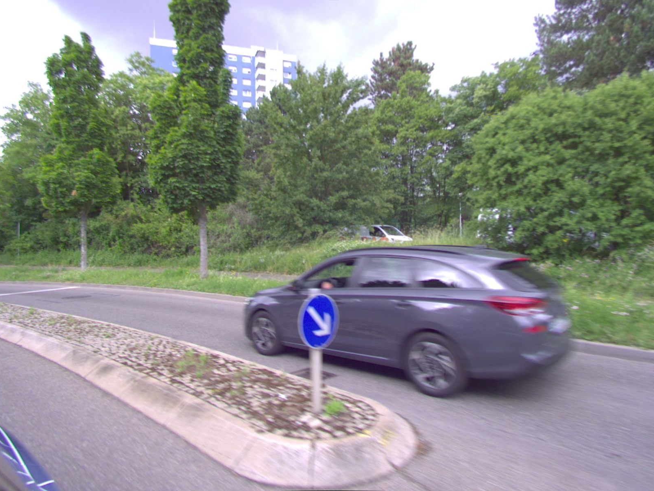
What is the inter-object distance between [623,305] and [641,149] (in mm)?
9015

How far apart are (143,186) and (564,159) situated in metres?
28.3

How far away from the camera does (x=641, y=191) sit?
9588 mm

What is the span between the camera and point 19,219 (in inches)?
1352

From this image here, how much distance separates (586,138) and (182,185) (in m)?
12.2

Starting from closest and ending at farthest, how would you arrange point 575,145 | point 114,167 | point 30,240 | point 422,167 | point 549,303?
point 549,303 < point 575,145 < point 114,167 < point 422,167 < point 30,240

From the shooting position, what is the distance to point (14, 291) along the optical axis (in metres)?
16.4

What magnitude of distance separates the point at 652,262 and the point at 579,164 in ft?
9.54

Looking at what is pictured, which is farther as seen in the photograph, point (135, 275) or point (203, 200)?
point (135, 275)

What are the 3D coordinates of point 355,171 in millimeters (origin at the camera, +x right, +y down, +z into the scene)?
(1449, -3610, 20490)

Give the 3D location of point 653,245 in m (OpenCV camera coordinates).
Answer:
(8.09, 0.00, 9.93)

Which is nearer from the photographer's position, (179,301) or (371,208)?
(179,301)

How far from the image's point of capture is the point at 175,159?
44.7 feet

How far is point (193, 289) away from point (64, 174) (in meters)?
11.3

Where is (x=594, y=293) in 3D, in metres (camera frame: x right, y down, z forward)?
(2.07, 0.36, 3.12)

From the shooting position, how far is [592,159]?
11.3 meters

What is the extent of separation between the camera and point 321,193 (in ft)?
70.9

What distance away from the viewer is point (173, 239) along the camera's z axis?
24.6 metres

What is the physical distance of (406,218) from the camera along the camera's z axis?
3273 centimetres

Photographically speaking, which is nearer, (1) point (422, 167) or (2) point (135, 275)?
(2) point (135, 275)

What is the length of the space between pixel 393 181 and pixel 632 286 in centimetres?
2972

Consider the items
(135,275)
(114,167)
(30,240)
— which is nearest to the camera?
(135,275)

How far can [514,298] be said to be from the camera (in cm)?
348
